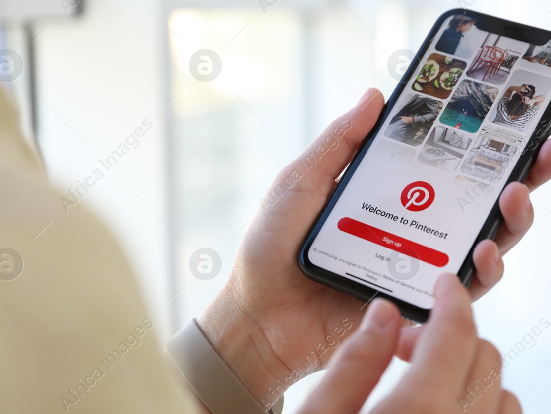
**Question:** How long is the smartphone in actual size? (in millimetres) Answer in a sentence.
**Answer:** It measures roughly 150 millimetres.

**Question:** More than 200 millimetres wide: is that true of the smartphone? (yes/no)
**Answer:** No

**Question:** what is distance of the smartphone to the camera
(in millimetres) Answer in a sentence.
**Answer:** It's roughly 343 millimetres from the lens.

